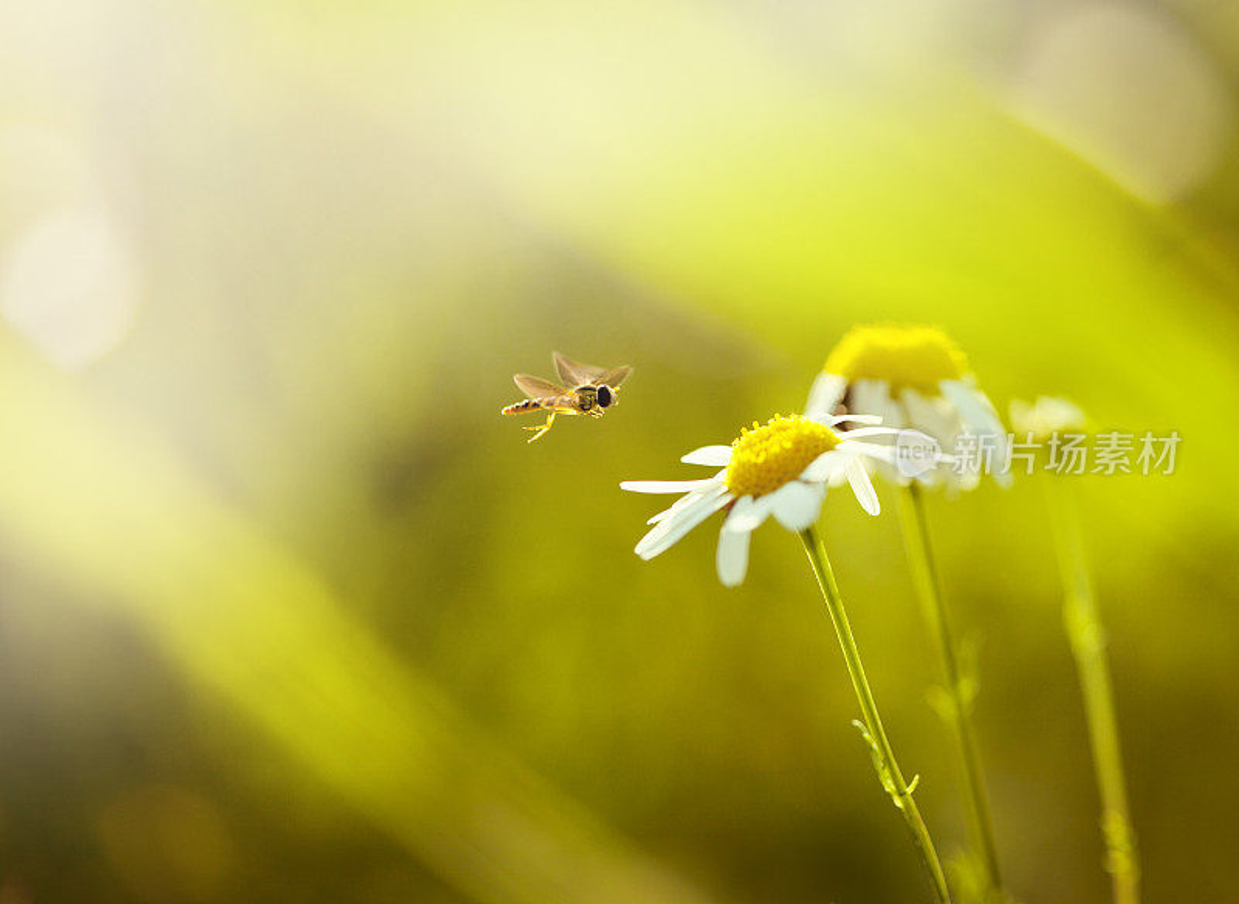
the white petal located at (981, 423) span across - 0.3 cm
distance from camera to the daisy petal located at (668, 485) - 9.0 cm
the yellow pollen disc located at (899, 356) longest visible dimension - 1.2 cm
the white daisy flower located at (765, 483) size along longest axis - 2.1 cm
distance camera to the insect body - 8.0 cm
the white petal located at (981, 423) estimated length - 1.0 cm
